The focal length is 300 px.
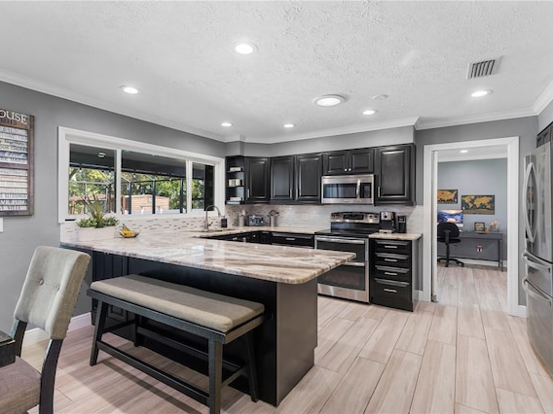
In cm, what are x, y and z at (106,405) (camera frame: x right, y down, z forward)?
(-110, 129, 193)

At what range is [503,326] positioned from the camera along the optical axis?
3270mm

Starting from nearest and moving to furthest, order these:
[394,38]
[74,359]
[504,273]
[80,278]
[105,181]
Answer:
[80,278] → [394,38] → [74,359] → [105,181] → [504,273]

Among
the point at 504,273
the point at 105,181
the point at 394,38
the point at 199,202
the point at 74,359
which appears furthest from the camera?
the point at 504,273

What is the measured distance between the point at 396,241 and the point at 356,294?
0.89m

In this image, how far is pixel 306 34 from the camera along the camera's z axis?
1995 mm

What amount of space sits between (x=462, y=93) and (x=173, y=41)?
277 centimetres

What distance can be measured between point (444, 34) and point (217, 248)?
2.30 metres

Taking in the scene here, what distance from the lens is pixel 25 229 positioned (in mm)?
2764

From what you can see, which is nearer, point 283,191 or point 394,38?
point 394,38

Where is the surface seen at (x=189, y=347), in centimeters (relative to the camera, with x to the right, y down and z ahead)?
(-68, 111, 234)

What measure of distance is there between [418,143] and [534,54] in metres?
1.97

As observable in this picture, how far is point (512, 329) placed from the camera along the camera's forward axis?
3.16m

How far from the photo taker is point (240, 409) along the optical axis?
1917 millimetres

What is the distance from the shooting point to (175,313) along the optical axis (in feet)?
6.03

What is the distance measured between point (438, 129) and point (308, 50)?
272cm

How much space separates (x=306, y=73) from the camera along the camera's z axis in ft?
8.48

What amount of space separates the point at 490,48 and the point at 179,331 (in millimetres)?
3217

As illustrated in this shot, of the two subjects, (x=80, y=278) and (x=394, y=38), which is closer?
(x=80, y=278)

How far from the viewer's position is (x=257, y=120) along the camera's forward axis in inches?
160

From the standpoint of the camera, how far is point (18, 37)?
207 centimetres

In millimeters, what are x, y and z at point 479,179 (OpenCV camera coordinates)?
(4593, -629, 6742)

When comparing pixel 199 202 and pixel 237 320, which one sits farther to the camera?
pixel 199 202
